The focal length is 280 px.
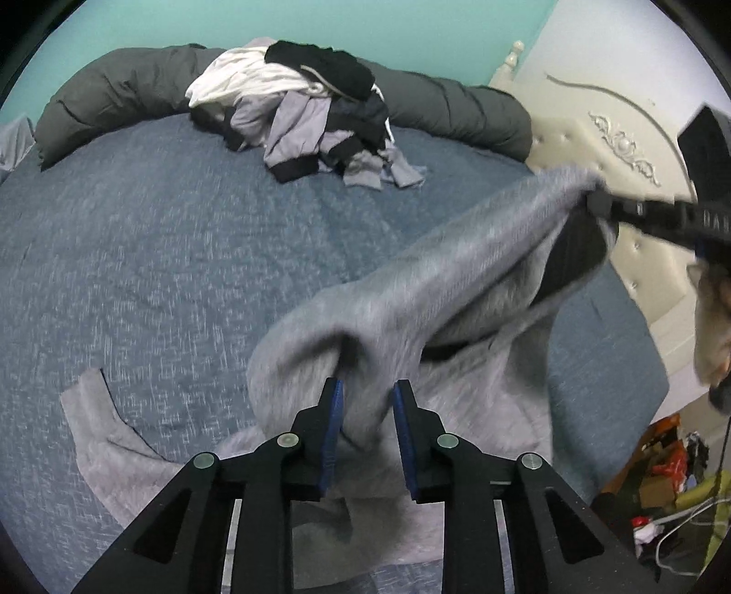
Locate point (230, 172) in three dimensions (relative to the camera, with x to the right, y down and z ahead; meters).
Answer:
(-0.238, -0.242, 0.407)

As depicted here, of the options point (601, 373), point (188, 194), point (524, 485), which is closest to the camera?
point (524, 485)

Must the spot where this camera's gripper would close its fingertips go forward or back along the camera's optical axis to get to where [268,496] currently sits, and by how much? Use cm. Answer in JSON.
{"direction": "back", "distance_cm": 7.6}

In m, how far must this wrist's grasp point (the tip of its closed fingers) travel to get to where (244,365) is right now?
0.18

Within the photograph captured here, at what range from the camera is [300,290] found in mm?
335

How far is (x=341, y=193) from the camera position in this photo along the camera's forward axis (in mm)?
467

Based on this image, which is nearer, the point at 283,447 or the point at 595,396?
the point at 283,447

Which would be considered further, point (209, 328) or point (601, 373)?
point (601, 373)

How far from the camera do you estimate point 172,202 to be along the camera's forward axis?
335mm

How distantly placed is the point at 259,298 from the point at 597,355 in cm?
64.6

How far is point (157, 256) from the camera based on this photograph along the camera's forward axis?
283 mm

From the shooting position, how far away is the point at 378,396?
0.400 ft

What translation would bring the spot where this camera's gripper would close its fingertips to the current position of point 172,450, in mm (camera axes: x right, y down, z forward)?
(-181, 94, 61)

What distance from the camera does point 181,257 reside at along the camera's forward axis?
0.973 ft

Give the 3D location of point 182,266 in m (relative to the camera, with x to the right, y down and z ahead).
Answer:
(-0.227, -0.056, 0.291)

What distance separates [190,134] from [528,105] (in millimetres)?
1206

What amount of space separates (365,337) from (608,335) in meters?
0.70

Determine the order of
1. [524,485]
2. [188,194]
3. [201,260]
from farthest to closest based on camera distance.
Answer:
1. [188,194]
2. [201,260]
3. [524,485]

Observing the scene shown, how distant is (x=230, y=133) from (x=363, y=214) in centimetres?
32.1

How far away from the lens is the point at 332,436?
8.5 centimetres

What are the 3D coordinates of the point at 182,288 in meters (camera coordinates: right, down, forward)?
(-0.215, -0.027, 0.277)

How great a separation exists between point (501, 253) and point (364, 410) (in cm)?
10.0

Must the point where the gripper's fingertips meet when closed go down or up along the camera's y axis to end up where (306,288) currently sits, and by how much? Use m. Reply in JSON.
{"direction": "up", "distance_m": 0.063}

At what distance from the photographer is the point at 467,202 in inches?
23.65

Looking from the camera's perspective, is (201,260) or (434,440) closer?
(434,440)

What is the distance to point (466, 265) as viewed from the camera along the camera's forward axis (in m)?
0.12

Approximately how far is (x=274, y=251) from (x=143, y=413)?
25.6 centimetres
